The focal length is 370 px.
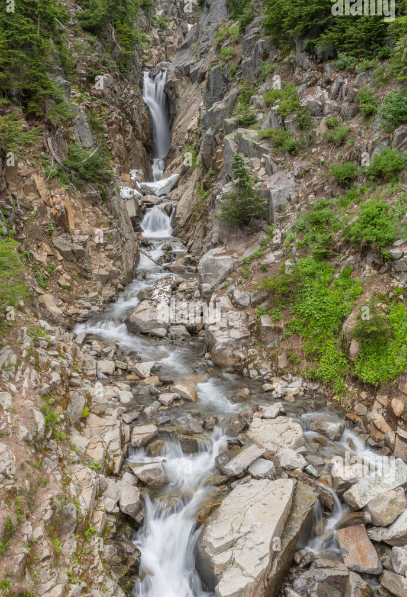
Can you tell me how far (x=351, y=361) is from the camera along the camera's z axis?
33.6 ft

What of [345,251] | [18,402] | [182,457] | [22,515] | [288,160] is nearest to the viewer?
[22,515]

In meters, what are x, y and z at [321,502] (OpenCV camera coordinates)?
(2.43, 4.22, 7.29)

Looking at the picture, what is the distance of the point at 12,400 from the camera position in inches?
282

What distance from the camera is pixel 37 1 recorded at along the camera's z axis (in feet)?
58.8

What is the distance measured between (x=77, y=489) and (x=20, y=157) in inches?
510

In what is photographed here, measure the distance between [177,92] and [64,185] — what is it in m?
23.9

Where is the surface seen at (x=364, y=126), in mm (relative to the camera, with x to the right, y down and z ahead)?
(5816, -6127, 14542)

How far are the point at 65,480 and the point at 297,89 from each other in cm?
1857

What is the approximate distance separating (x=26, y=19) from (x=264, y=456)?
19.4 meters

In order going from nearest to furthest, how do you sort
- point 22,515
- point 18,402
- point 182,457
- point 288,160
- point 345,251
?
point 22,515 < point 18,402 < point 182,457 < point 345,251 < point 288,160

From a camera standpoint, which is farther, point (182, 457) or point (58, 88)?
point (58, 88)

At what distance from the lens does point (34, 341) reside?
9141 millimetres

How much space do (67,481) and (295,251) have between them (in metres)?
10.7

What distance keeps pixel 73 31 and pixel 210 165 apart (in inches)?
596

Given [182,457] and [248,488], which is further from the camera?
[182,457]

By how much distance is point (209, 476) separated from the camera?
26.5 ft

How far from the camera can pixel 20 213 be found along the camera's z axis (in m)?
13.7

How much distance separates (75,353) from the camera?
1067 cm

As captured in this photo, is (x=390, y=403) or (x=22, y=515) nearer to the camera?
(x=22, y=515)

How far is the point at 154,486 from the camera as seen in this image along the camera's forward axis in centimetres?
774

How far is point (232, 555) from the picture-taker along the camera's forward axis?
5.99 meters

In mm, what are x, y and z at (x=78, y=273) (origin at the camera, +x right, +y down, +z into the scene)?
(-5263, -995, 15552)
